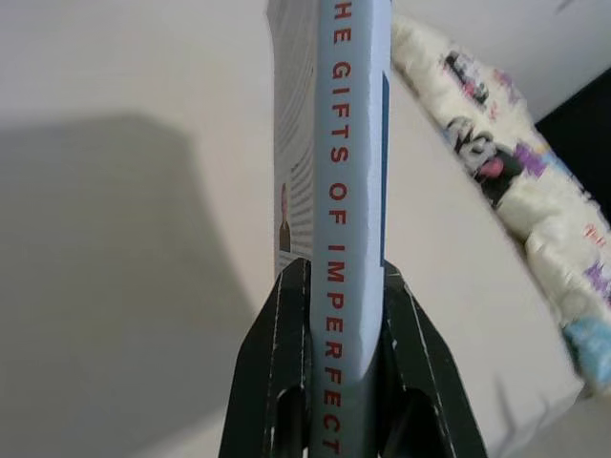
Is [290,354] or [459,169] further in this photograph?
[459,169]

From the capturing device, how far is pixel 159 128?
1.007ft

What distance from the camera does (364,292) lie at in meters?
0.067

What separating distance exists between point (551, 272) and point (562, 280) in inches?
0.74

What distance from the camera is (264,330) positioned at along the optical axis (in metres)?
0.071

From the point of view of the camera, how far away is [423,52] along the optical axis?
838 mm

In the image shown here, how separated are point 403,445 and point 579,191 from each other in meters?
1.172

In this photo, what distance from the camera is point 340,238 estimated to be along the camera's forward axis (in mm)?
69

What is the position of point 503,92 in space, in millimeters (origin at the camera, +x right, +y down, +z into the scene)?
(534, -382, 1080)

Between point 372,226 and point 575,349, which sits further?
point 575,349

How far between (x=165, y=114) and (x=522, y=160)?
0.818m

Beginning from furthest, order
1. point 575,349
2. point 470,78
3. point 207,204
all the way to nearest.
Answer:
1. point 470,78
2. point 575,349
3. point 207,204

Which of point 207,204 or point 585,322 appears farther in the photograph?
point 585,322

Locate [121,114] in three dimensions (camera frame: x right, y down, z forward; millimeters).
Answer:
(-142, -88, 294)

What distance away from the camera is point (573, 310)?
586mm

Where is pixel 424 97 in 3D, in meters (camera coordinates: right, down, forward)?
(0.234, -0.272, 0.804)

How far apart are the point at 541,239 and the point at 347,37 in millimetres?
695

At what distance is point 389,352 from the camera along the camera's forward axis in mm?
67

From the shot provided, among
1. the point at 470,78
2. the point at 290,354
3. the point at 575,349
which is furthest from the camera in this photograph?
the point at 470,78

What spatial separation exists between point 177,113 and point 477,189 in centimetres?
57.4

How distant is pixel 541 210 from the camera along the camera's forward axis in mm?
682

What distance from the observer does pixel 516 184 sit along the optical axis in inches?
28.14

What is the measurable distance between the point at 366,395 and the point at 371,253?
0.081ft
